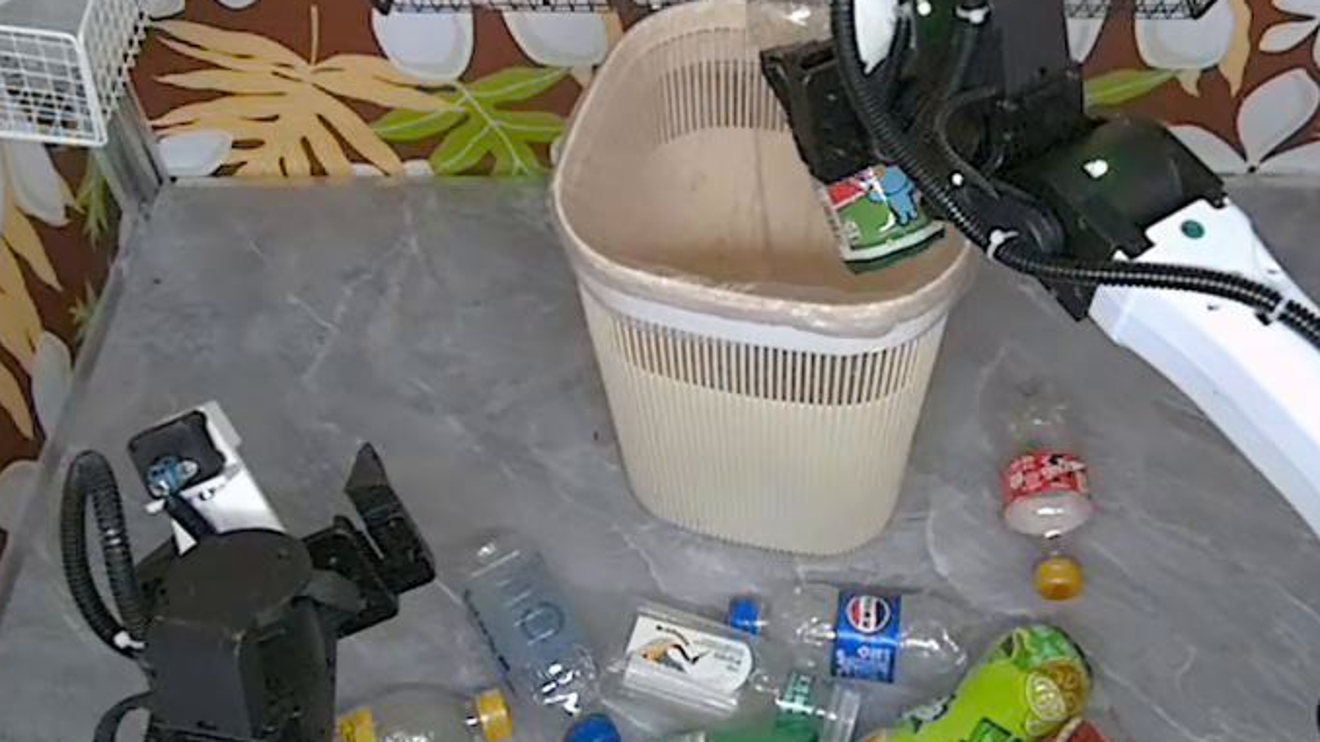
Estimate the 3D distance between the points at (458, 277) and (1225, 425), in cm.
72.6
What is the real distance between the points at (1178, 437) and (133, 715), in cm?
75.1
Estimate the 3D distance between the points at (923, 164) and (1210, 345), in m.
0.17
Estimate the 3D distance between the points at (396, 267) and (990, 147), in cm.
65.9
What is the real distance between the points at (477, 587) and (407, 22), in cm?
47.8
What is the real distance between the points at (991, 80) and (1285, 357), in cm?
17.2
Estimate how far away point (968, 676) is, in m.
0.90
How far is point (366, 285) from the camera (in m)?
1.16
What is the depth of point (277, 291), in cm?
116.6
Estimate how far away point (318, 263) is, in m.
1.18
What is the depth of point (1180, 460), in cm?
105.5
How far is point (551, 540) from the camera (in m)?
1.02
